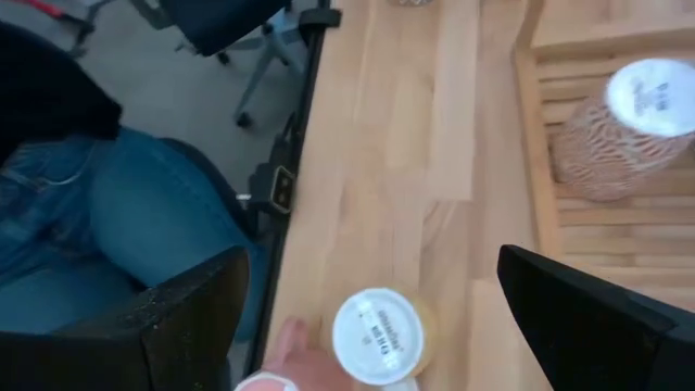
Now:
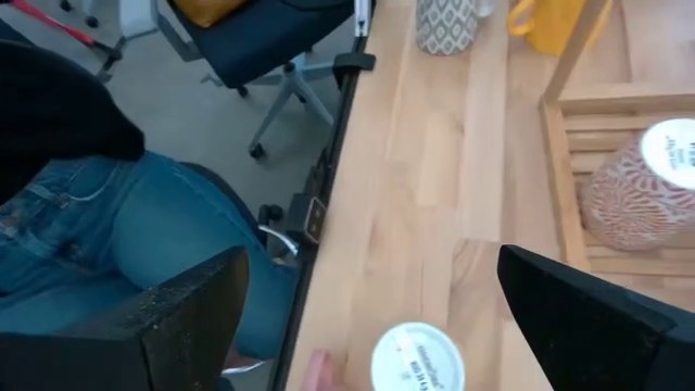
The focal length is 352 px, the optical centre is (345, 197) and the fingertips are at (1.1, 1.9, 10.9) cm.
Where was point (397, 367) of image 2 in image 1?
[359, 332]
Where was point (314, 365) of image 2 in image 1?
[285, 333]
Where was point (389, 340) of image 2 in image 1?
[350, 306]
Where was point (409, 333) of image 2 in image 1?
[371, 299]
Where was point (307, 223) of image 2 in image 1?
[274, 193]
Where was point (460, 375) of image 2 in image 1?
[420, 338]
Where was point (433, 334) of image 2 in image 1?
[394, 298]
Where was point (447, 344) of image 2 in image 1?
[407, 308]
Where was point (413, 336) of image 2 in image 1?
[374, 301]
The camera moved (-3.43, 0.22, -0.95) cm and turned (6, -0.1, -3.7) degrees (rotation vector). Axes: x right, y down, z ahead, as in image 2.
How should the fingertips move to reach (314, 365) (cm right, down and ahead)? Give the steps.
Same point in image 1: (285, 333)
Lens distortion: small
With the camera's turn undone = (285, 333) rotated by (-6, 0.1, 3.7) degrees = (273, 373)
Disparity in x = 273 − 314 = -41 px
Pixels from centre = 273 − 345 = -72 px
Depth = (focal length × move right − pixels from centre × move ahead) / disparity = (352 × (-3.43) − (-72) × (-0.95)) / (-41) = (-1207.36 − 68.4) / (-41) = -1275.76 / (-41) = 31.1 cm
Right of the camera = (x − centre x) × depth / focal length = (314 − 345) × 31.1 / 352 = -2.7 cm
Down from the camera = (y − centre y) × depth / focal length = (365 − 197) × 31.1 / 352 = 14.8 cm
Offset = (right, down, depth) − fingertips = (-2.7, 14.8, 31.1) − (1.1, 1.9, 10.9) = (-3.8, 12.9, 20.2) cm
Between the fingers? no
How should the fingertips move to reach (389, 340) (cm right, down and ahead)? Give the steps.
Same point in image 1: (350, 306)
Lens distortion: small
With the camera's turn undone = (350, 306) rotated by (-6, 0.1, 3.7) degrees = (342, 348)
Disparity in x = 342 − 389 = -47 px
Pixels from centre = 342 − 345 = -3 px
Depth = (focal length × move right − pixels from centre × move ahead) / disparity = (352 × (-3.43) − (-3) × (-0.95)) / (-47) = (-1207.36 − 2.85) / (-47) = -1210.21 / (-47) = 25.7 cm
Right of the camera = (x − centre x) × depth / focal length = (389 − 345) × 25.7 / 352 = 3.2 cm
Down from the camera = (y − centre y) × depth / focal length = (340 − 197) × 25.7 / 352 = 10.4 cm
Offset = (right, down, depth) − fingertips = (3.2, 10.4, 25.7) − (1.1, 1.9, 10.9) = (2.1, 8.5, 14.8) cm
Between the fingers? no
